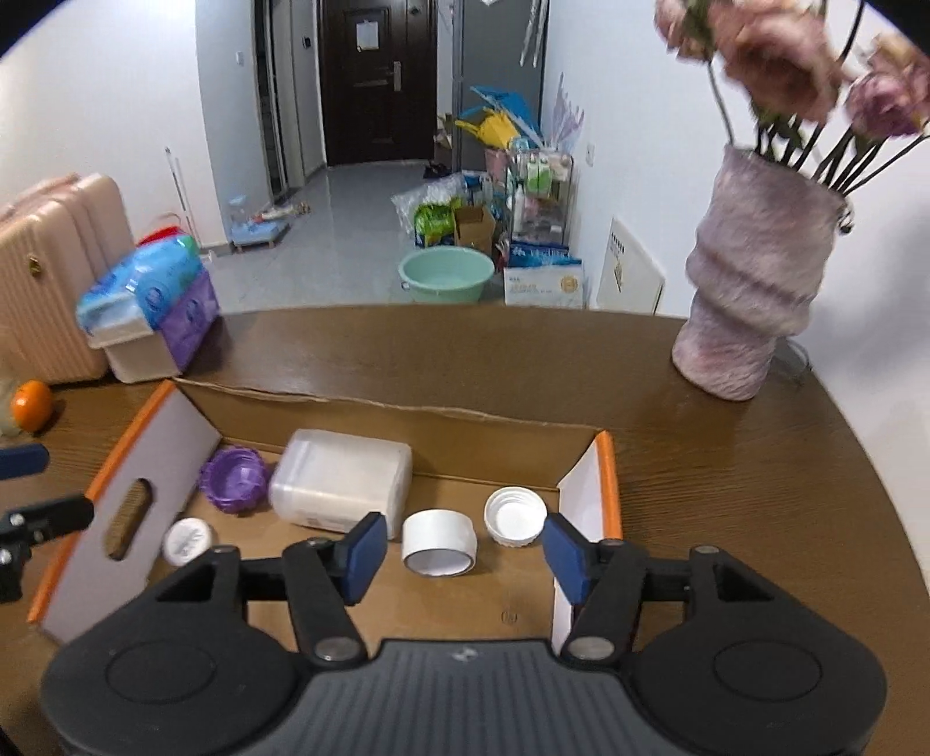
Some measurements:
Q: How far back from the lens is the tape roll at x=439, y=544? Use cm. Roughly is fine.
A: 23 cm, roughly.
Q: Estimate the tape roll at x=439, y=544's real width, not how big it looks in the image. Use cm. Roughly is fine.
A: Around 4 cm, I'd say.
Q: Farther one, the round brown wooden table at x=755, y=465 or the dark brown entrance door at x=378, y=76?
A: I'd go with the dark brown entrance door.
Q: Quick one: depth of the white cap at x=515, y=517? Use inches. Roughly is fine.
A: 11 in, roughly.
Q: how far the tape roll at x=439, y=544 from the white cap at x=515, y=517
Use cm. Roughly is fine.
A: Roughly 6 cm.
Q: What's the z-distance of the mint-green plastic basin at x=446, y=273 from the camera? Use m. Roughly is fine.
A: 1.87 m or so.
